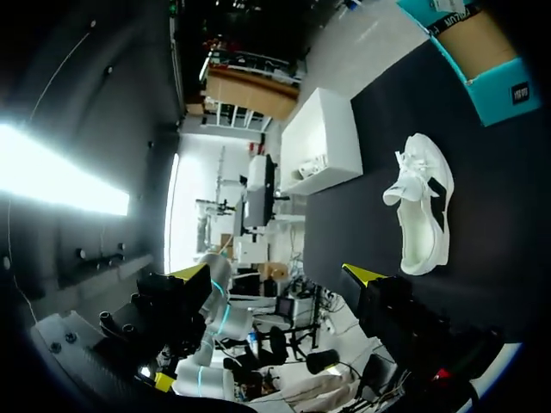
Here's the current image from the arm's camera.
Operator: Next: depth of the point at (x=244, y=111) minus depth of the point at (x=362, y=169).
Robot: 3.81 m
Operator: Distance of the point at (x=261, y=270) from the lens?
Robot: 3.89 m
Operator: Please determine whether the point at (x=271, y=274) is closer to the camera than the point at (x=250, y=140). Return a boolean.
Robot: true
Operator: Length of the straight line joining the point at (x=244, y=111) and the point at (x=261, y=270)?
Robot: 3.99 m
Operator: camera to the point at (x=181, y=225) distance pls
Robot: 4.22 m
